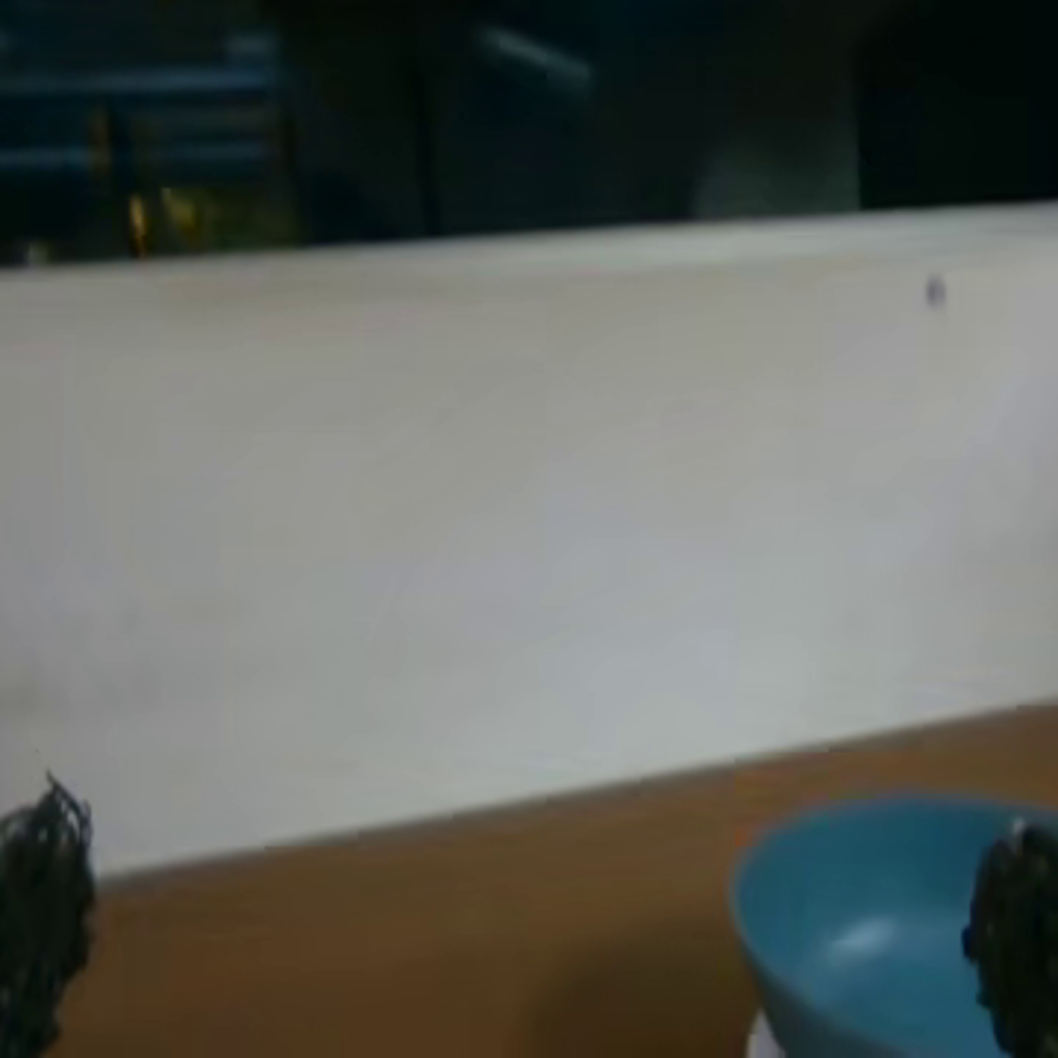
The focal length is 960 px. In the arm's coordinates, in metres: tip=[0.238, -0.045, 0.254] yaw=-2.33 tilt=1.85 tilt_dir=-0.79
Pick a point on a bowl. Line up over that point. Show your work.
Bowl: at (850, 894)
Where the gripper would land: below the picture
Offset right in the picture: about 0.116 m
Offset up in the picture: about 0.298 m
Picture right, in the arm's axes = (cos(yaw), sin(yaw)) = (cos(-2.33), sin(-2.33)) = (-0.688, -0.725)
Picture up, in the arm's axes = (-sin(yaw), cos(yaw)) = (0.725, -0.688)
Move = offset right * picture right + offset up * picture up = 0.116 * (-0.688, -0.725) + 0.298 * (0.725, -0.688) = (0.136, -0.289) m
Goal = tip + move = (0.238, -0.045) + (0.136, -0.289) = (0.374, -0.334) m
Distance to move = sqrt(0.136^2 + (-0.289)^2) = 0.319 m
Lined up already (within 0.02 m)? 0.319 >= 0.02, so no
